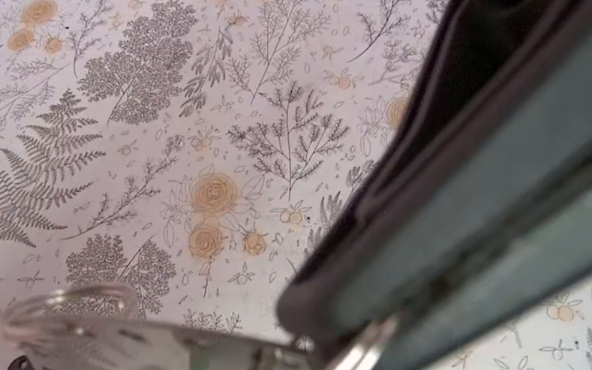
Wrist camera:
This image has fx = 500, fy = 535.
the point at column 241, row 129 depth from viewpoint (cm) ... 45.1
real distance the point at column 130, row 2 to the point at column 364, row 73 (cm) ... 26.3
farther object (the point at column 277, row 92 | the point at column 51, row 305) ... point at column 277, row 92
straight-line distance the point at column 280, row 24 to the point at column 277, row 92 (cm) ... 8.3
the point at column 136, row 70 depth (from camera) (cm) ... 49.1
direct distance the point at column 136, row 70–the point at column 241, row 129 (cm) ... 13.0
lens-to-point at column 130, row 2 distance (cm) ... 54.1
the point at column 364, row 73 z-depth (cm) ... 48.0
